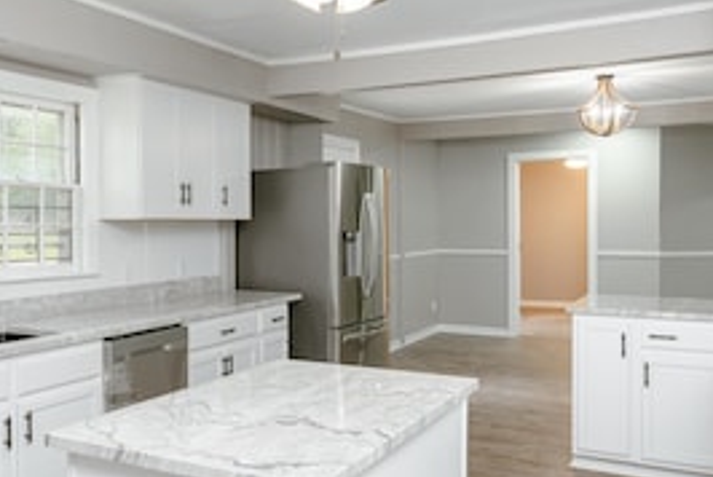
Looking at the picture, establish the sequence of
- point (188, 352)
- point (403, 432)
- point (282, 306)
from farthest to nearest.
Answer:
point (282, 306)
point (188, 352)
point (403, 432)

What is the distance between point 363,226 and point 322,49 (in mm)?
1239

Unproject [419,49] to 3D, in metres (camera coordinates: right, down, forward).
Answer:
(0.34, -1.11, 4.93)

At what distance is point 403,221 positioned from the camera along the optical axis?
342 inches

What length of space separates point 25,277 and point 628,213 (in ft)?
21.8

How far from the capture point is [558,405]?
20.1 feet

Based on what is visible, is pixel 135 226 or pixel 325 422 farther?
pixel 135 226

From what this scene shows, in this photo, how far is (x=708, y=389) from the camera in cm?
441

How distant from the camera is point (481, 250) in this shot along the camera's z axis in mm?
9450

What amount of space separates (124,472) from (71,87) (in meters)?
2.93

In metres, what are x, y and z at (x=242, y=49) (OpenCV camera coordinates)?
(-0.72, -1.18, 5.03)

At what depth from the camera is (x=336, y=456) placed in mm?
1708

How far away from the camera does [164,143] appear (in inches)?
178

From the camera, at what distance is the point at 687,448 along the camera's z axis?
14.6 feet

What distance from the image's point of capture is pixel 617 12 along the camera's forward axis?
4.39 metres

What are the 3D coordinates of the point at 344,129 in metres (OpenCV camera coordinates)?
(-0.14, -0.95, 7.23)

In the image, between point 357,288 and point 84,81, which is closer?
point 84,81

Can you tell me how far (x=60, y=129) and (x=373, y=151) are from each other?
4.12m

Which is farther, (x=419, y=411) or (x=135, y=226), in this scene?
(x=135, y=226)

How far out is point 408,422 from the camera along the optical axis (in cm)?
203

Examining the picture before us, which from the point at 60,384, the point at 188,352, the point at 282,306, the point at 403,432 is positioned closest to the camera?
the point at 403,432

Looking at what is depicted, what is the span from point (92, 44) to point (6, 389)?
172cm

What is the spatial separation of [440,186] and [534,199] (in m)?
2.59
